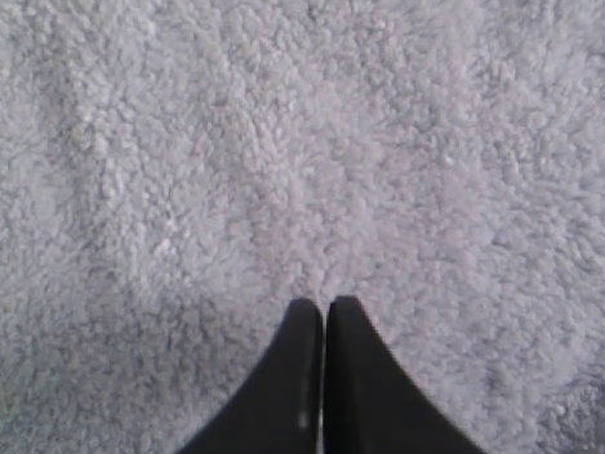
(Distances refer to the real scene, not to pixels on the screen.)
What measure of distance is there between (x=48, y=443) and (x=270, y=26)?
0.343ft

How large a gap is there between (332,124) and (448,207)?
0.030 meters

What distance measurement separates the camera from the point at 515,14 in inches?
4.85

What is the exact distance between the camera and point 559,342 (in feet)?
0.432

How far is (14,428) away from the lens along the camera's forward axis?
15.1 cm

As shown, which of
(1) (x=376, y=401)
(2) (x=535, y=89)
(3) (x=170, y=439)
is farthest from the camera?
(3) (x=170, y=439)

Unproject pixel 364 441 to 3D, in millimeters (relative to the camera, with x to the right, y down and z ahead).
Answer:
(7, 24, 74)

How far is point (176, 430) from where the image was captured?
0.477 feet

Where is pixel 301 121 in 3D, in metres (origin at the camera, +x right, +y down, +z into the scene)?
(0.000, -0.022, 0.132)

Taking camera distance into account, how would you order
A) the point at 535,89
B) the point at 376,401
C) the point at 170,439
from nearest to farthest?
1. the point at 376,401
2. the point at 535,89
3. the point at 170,439

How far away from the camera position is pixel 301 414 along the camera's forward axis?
0.081 meters

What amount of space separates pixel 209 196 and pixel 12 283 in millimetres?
49

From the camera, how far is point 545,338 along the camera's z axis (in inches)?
5.19

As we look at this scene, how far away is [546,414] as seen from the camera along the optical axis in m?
0.134

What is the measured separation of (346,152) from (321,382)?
0.167 ft

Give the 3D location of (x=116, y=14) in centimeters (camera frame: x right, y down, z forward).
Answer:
(-3.9, -4.5, 13.4)

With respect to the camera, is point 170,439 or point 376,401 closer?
point 376,401

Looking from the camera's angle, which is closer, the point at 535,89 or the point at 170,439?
the point at 535,89

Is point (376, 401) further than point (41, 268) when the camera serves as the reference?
No

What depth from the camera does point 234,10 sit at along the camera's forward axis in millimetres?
131

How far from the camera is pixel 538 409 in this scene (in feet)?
0.440

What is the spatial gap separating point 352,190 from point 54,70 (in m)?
0.069

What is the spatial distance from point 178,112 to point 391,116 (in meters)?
0.045
